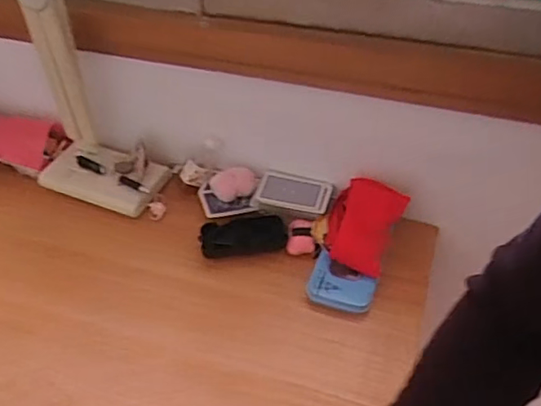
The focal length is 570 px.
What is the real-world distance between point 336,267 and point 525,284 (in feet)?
0.982

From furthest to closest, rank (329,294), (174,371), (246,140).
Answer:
1. (246,140)
2. (329,294)
3. (174,371)

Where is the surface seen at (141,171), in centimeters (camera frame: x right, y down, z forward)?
(-18.4, -4.5, 80.4)

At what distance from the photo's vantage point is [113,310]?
2.164 ft

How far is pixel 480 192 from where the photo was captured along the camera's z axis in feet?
2.396

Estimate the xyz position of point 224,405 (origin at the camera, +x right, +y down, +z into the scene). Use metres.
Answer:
(-0.047, 0.209, 0.573)

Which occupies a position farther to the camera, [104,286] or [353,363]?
[104,286]

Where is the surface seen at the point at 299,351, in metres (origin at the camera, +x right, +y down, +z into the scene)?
(0.031, 0.165, 0.622)

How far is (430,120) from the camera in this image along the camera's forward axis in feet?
2.240

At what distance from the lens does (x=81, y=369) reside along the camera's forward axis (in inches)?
23.56

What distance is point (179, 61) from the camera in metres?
0.719

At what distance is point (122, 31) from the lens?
70.9 centimetres

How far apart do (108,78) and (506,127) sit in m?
0.488

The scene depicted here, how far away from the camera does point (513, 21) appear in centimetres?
61.6

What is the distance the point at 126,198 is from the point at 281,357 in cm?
31.8

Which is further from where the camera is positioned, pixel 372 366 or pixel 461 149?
pixel 461 149

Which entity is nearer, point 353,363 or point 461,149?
point 353,363

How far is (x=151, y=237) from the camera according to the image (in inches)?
29.58

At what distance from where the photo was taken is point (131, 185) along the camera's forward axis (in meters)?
0.781

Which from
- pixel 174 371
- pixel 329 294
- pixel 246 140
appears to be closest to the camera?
pixel 174 371

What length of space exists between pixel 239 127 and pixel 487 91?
1.004 feet

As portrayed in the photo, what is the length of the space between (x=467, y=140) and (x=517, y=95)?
0.071 metres

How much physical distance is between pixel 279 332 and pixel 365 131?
26.9 centimetres
